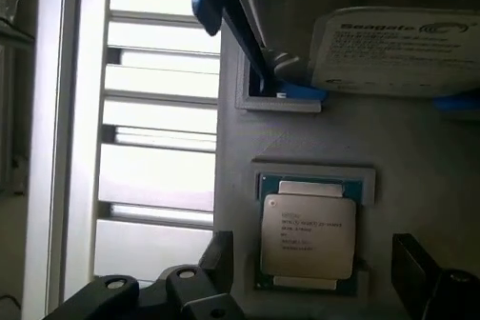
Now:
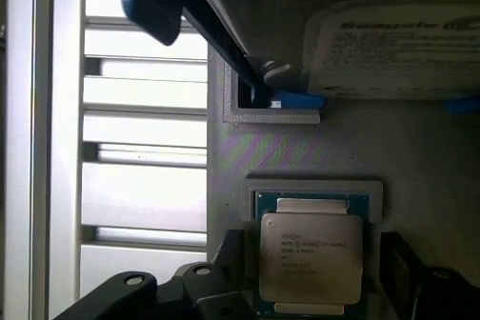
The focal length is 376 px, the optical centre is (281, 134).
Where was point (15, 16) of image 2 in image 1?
[45, 8]
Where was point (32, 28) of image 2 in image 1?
[60, 19]
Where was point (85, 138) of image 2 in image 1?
[104, 121]
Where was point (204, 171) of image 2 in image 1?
[212, 155]
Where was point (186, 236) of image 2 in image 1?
[192, 215]
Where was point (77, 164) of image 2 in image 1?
[96, 145]
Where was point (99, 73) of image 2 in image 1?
[119, 62]
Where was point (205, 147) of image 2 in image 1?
[214, 132]
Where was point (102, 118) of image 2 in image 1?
[121, 104]
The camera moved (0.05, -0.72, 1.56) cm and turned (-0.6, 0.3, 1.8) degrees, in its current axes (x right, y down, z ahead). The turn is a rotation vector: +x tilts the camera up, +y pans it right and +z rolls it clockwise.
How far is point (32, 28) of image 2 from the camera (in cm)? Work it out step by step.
In image 1: (60, 19)
Lens distortion: small
Without the rotation = (60, 19) rotated by (0.6, -0.3, -1.8) degrees = (53, 21)
Disparity in x = 53 − 32 = 21 px
Pixels from centre = 53 − 281 = -228 px
Depth = (focal length × move right − pixels from centre × move ahead) / disparity = (376 × 0.05 − (-228) × 1.56) / 21 = (18.8 − (-355.68)) / 21 = 374.48 / 21 = 17.8 cm
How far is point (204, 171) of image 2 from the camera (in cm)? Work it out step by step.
In image 1: (212, 155)
Lens distortion: small
Without the rotation = (212, 155) rotated by (0.6, -0.3, -1.8) degrees = (211, 153)
Disparity in y = 153 − 171 = -18 px
Pixels from centre = 153 − 134 = 19 px
Depth = (focal length × move down − pixels from centre × move ahead) / disparity = (376 × (-0.72) − 19 × 1.56) / (-18) = (-270.72 − 29.64) / (-18) = -300.36 / (-18) = 16.7 cm
